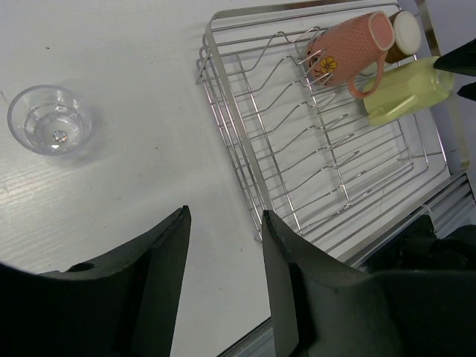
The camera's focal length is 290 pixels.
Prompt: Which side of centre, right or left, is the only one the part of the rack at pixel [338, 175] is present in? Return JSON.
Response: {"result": "right"}

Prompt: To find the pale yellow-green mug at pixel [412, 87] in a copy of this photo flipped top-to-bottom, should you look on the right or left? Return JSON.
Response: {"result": "right"}

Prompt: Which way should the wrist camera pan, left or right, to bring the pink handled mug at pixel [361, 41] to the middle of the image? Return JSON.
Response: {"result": "right"}

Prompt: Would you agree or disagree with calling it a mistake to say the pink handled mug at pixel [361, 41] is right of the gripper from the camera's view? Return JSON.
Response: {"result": "disagree"}

